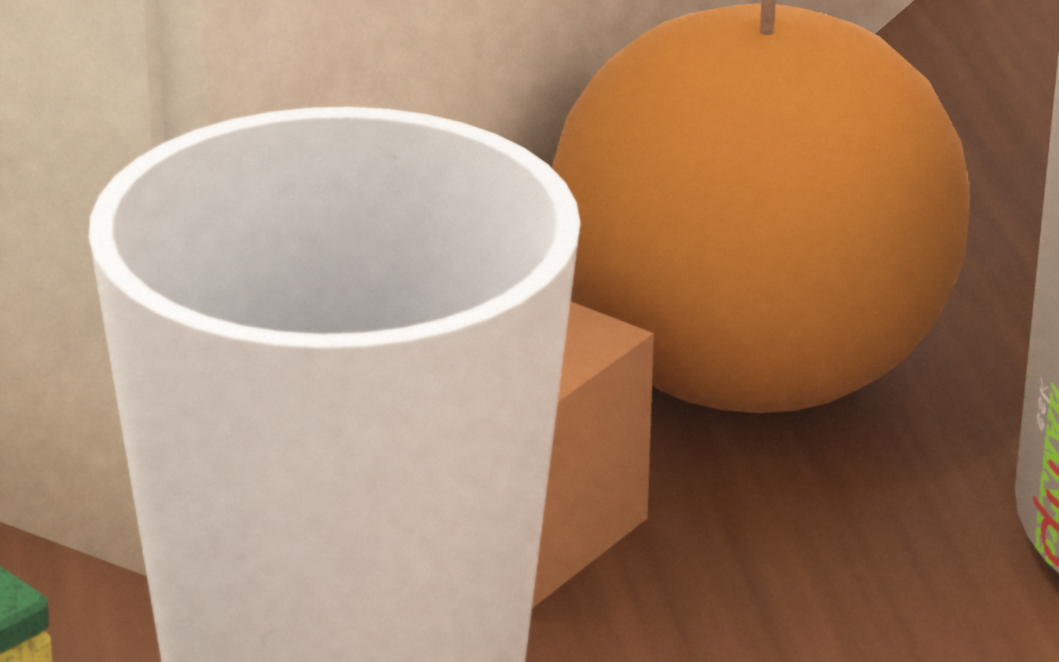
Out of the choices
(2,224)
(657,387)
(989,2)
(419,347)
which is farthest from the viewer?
(989,2)

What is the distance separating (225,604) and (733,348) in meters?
0.153

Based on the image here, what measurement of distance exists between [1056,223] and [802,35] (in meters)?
0.070

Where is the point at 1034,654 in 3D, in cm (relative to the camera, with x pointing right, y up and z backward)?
(8.4, -5.4, -56.9)

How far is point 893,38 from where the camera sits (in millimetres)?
767

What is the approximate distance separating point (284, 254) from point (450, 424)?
6.0 cm

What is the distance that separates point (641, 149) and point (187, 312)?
0.165 metres

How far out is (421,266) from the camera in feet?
1.647

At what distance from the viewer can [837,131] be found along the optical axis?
0.592 m

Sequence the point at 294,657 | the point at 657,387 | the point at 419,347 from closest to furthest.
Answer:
the point at 419,347
the point at 294,657
the point at 657,387

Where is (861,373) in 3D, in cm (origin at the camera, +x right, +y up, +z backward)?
(5.9, -0.8, -61.0)

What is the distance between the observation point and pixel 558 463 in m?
0.570

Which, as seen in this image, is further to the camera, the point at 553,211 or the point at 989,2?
the point at 989,2

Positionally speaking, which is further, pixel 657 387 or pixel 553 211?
pixel 657 387

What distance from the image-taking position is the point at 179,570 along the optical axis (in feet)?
1.556

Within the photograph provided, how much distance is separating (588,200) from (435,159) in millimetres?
112

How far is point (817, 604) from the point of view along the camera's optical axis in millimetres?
580

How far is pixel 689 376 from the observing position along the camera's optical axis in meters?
0.607

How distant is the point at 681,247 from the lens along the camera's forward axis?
0.592 meters

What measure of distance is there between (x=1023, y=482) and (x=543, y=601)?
3.36 inches

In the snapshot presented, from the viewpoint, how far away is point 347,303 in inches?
19.96

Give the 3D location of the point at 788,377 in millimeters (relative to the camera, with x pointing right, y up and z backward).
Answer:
(46, -8, -603)
